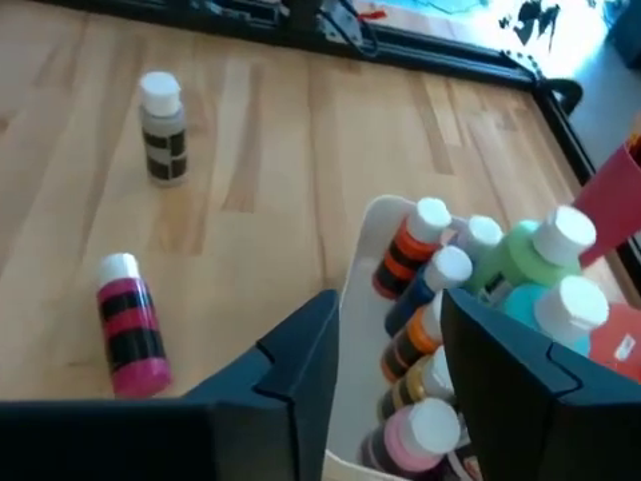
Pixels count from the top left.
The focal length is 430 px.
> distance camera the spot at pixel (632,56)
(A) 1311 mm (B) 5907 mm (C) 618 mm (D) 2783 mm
(D)
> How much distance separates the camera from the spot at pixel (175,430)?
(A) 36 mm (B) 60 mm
(A)
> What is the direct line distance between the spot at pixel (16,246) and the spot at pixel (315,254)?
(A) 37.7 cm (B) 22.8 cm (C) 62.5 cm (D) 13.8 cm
(B)
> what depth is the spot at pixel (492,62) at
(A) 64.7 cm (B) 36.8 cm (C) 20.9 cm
(A)
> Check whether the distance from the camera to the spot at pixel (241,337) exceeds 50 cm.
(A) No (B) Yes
(A)
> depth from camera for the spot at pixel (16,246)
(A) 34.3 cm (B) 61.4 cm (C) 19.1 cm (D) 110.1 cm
(A)
